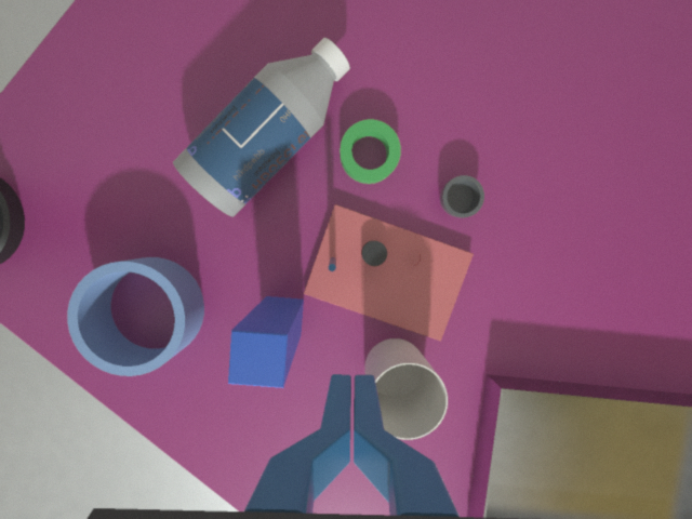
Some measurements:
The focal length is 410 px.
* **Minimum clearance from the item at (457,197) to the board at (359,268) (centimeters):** 2.5
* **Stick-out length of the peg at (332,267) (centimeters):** 6.5
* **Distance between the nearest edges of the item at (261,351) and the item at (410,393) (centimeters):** 6.2
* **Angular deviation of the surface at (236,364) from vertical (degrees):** 89
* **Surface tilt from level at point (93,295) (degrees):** 90
